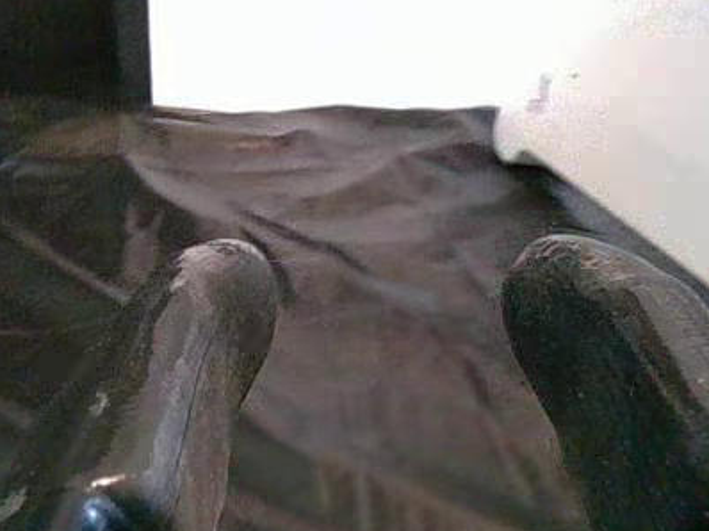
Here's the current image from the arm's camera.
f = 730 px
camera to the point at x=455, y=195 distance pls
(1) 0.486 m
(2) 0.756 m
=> (1) 0.486 m
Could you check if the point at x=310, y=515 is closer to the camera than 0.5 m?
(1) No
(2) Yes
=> (2) Yes
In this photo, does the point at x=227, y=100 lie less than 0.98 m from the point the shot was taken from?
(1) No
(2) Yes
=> (2) Yes
